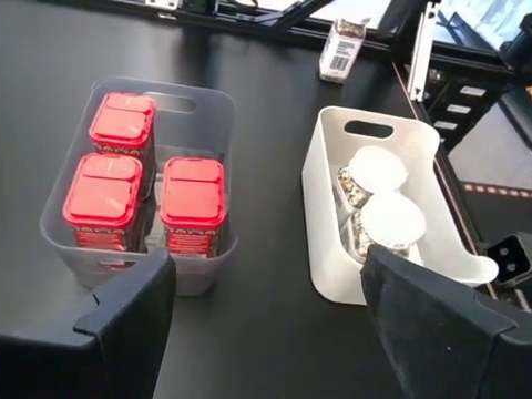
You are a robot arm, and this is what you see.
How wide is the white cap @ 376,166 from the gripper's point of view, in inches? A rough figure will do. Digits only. 2
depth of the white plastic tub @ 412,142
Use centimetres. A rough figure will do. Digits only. 41
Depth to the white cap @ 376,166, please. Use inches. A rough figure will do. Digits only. 12
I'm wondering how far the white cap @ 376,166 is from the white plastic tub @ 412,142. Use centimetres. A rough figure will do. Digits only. 15
